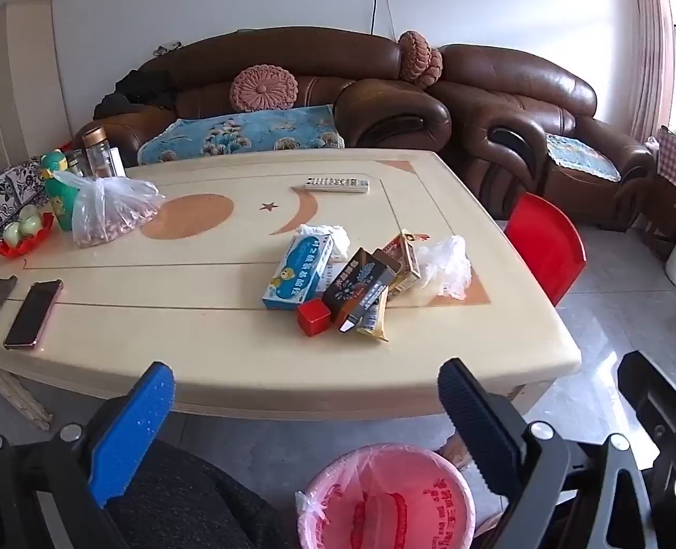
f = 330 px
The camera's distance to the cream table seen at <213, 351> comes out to 14.0 inches.
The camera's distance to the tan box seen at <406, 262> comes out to 16.1 inches.
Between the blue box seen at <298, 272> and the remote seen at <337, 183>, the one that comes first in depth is the blue box.
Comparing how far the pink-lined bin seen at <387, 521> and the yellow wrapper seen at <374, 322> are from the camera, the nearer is the yellow wrapper.
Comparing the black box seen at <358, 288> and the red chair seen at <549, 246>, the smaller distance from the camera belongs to the black box.
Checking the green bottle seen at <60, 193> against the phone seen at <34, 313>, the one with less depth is the phone.
